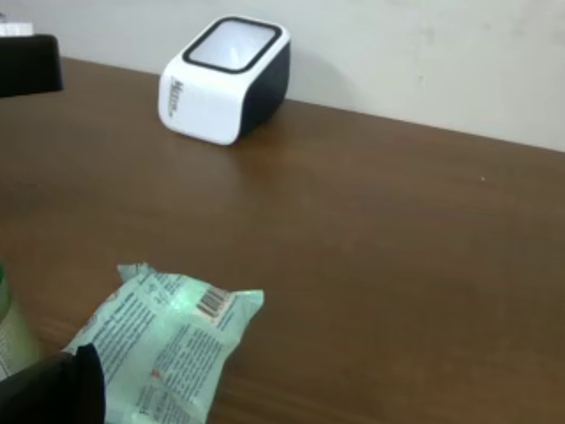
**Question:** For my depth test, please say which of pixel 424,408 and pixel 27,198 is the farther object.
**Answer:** Pixel 27,198.

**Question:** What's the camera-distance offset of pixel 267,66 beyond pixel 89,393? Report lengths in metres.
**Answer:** 0.439m.

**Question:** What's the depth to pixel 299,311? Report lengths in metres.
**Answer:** 0.362m.

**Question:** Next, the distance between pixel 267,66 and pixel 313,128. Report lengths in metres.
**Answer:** 0.085m.

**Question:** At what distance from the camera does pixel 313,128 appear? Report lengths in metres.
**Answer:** 0.592m.

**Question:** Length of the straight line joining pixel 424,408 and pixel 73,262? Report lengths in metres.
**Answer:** 0.243m.

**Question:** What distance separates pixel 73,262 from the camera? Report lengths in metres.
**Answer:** 0.401m.

